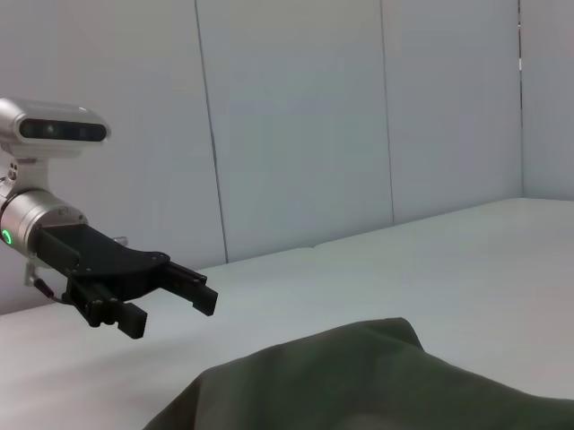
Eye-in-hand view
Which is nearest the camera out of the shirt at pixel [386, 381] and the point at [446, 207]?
shirt at pixel [386, 381]
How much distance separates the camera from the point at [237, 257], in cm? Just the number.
97.2
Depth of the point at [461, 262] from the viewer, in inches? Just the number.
31.8
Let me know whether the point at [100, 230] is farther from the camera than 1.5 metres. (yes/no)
no
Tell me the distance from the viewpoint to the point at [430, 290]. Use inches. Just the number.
27.4
